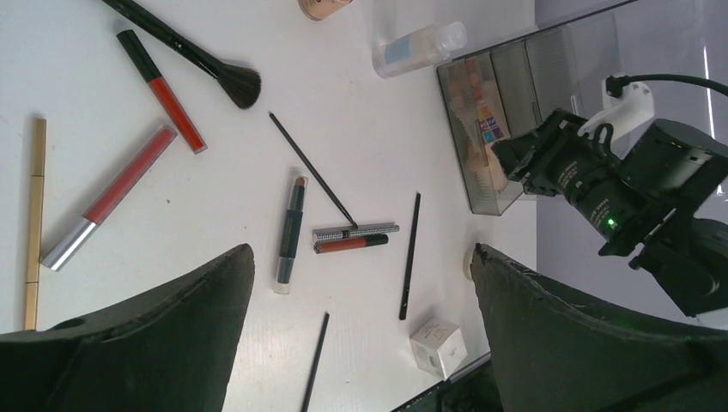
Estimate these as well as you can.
In a horizontally mirrored copy of this shot, the brush at x=239, y=79 sits on which side of the thin gold pencil at x=39, y=124, left or right?
Options: right | left
left
Answer true or false: the brush at x=239, y=79 is to the left of the thin gold pencil at x=39, y=124.
Options: true | false
false
